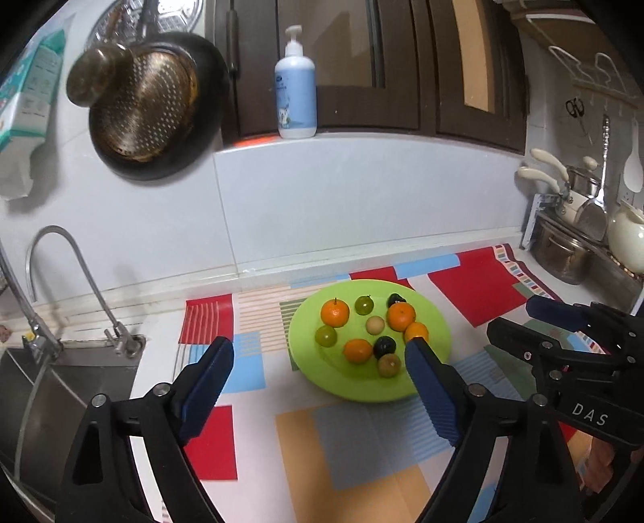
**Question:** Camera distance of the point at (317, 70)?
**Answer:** I'd estimate 0.32 m.

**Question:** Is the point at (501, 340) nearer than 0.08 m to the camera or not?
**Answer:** No

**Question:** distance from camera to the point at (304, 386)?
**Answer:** The depth is 0.27 m.

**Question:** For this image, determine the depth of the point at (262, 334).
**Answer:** I'd say 0.34 m.

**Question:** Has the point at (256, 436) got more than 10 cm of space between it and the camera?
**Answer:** Yes

